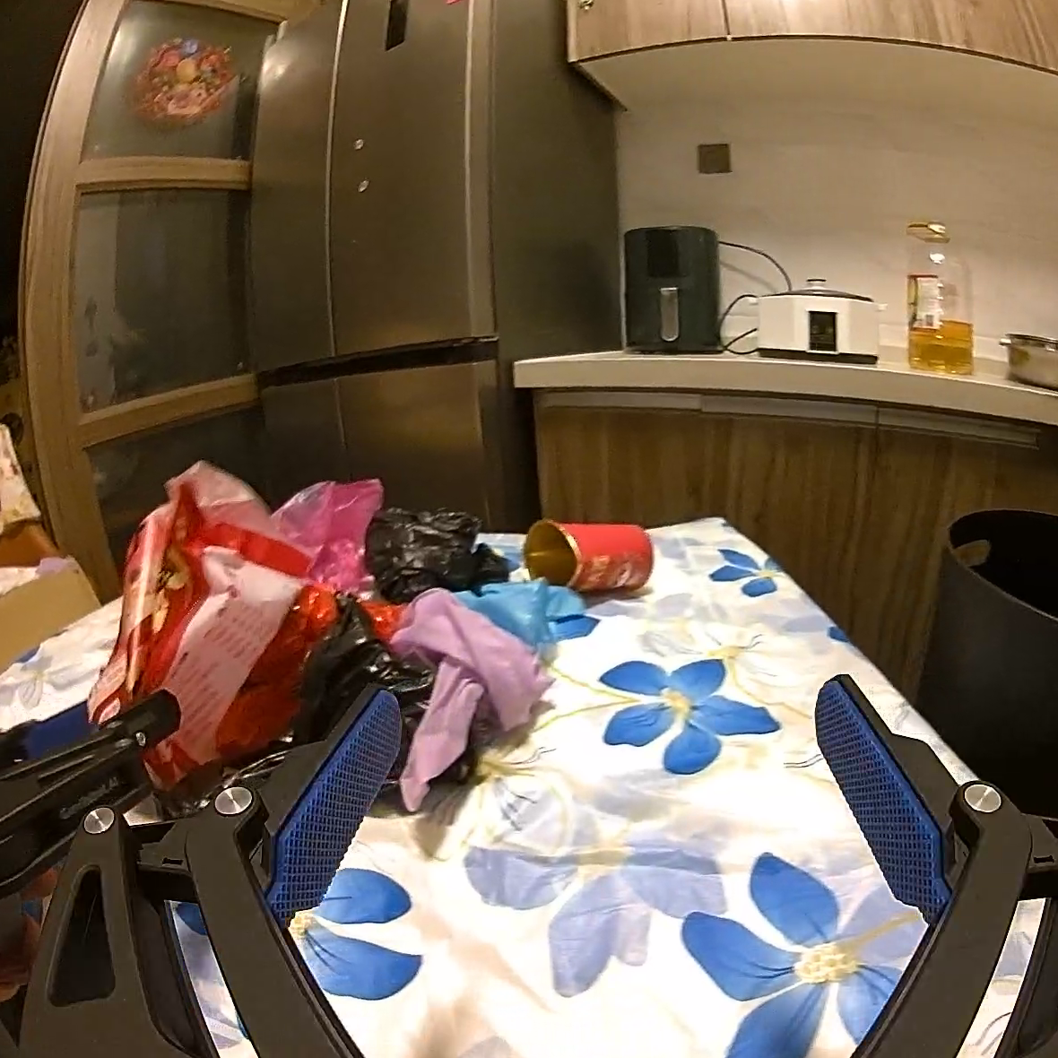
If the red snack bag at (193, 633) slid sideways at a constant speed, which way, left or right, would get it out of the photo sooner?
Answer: left
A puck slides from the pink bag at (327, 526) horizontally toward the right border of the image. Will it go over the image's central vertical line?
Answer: yes
